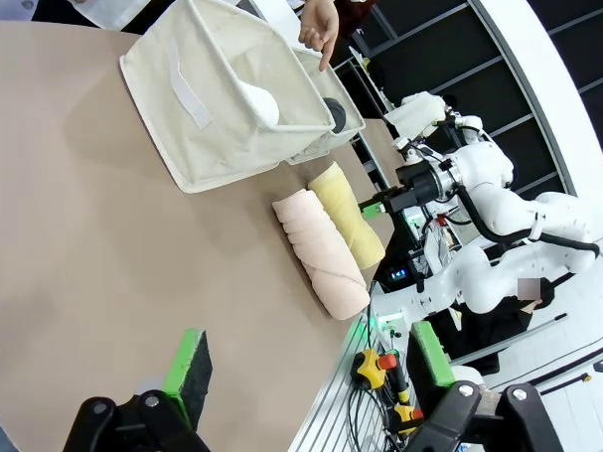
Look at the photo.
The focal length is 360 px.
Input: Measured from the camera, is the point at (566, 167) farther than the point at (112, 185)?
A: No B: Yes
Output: B
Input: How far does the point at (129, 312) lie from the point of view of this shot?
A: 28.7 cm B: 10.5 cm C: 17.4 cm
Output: A
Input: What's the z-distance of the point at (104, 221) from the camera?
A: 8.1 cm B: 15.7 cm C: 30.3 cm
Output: C
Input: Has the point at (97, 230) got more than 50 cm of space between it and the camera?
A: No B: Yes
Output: A
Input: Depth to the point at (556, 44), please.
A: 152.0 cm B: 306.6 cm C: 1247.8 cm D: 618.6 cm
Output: B
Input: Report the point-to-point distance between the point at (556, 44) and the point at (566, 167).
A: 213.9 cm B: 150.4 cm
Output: B
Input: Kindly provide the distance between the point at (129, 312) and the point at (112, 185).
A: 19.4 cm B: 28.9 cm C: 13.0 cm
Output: C
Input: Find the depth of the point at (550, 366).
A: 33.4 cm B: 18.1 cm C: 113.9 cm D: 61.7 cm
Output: D
